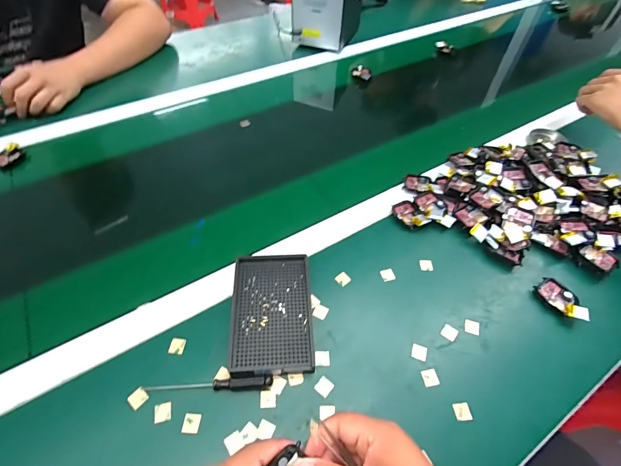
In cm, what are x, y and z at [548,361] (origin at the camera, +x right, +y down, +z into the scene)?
(26.8, 14.4, 38.6)

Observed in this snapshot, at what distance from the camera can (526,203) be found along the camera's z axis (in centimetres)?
47.7

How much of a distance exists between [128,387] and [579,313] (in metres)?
0.508

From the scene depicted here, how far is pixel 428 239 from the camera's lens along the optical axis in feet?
1.556

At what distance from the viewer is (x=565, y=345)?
1.298ft

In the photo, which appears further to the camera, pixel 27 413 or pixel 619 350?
pixel 619 350

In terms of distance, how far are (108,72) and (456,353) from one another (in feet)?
2.771

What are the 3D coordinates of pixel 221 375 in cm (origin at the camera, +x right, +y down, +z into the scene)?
(-9.3, 14.9, 35.7)

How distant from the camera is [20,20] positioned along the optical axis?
2.372 feet

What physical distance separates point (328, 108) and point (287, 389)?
752 millimetres

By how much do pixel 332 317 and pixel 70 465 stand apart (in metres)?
0.283

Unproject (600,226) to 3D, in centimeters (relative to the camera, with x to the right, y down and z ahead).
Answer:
(40.5, -1.0, 47.1)

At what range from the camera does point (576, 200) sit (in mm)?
490

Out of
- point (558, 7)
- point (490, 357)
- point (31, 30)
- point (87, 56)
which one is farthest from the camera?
point (558, 7)

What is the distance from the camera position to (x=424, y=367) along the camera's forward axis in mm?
373

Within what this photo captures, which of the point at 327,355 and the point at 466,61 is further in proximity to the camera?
the point at 466,61

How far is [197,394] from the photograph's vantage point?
35.0 cm

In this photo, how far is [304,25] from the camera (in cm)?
79.2

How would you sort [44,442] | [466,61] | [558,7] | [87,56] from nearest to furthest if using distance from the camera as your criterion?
[44,442], [87,56], [558,7], [466,61]

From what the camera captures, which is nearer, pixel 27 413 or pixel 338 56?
pixel 27 413

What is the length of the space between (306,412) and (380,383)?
82 millimetres

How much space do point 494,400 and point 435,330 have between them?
86mm

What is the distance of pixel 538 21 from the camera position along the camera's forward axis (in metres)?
1.126
